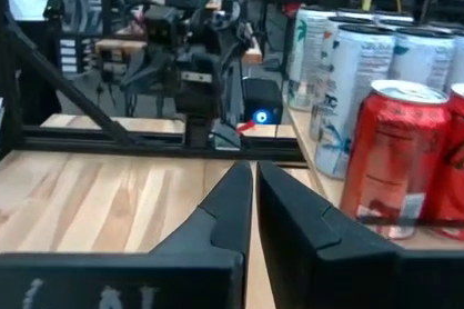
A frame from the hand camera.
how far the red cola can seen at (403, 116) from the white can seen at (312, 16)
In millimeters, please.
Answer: About 299 mm
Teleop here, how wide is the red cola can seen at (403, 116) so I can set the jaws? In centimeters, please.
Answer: About 6.0 cm
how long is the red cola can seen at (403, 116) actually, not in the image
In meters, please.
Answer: About 0.108 m
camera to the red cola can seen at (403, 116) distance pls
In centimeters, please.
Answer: About 25.5 cm
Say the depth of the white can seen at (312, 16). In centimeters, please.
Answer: About 51.7 cm
